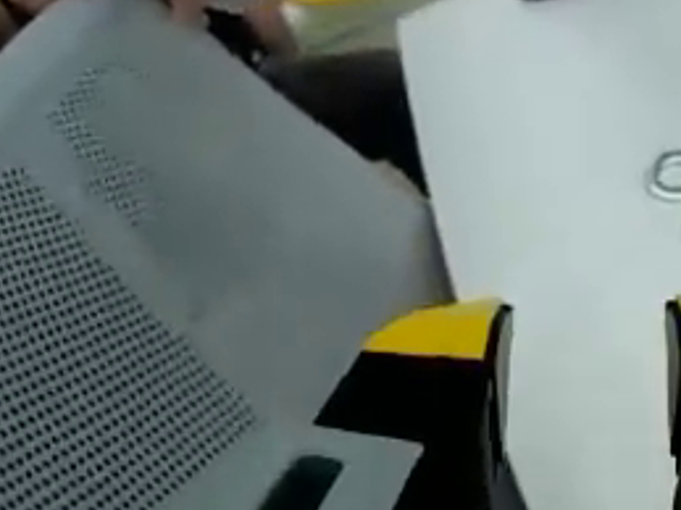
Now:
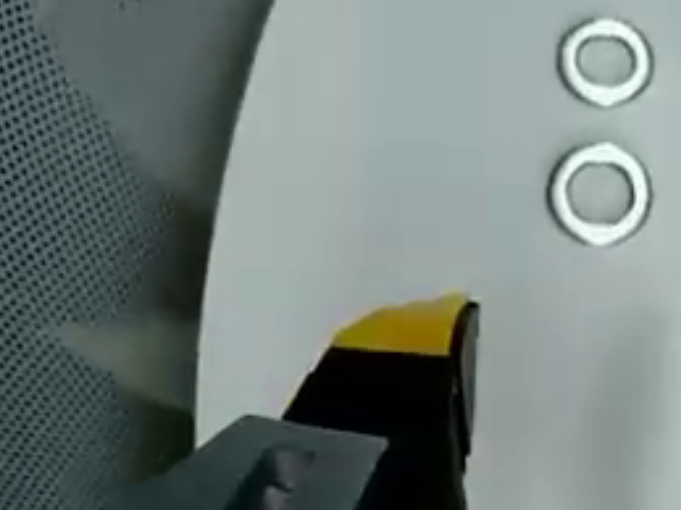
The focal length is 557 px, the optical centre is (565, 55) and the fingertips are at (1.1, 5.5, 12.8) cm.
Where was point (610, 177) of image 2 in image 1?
out of view
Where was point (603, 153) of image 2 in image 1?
out of view
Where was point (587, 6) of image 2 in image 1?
[645, 156]
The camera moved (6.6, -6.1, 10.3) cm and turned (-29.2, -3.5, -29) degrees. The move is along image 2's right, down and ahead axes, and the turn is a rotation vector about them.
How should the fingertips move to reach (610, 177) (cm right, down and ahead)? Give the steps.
Same point in image 1: out of view, so can't triangulate
Estimated depth ≈ 19.0 cm
Right of the camera ≈ 1.6 cm
Down from the camera ≈ 4.3 cm
Offset = (right, down, depth) − fingertips = (1.6, 4.3, 19.0) − (1.1, 5.5, 12.8) = (0.5, -1.2, 6.2) cm
Would the fingertips close on that exact spot? no
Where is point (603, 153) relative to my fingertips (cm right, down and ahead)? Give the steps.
Same point in image 1: out of view, so can't triangulate
Estimated depth ≈ 19.3 cm
Right of the camera = (x − centre x) × depth ÷ focal length = (603 − 565) × 19.3 ÷ 557 = 1.3 cm
Down from the camera = (y − centre y) × depth ÷ focal length = (153 − 55) × 19.3 ÷ 557 = 3.4 cm
Offset = (right, down, depth) − fingertips = (1.3, 3.4, 19.3) − (1.1, 5.5, 12.8) = (0.2, -2.1, 6.5) cm
Would the fingertips close on that exact spot? no
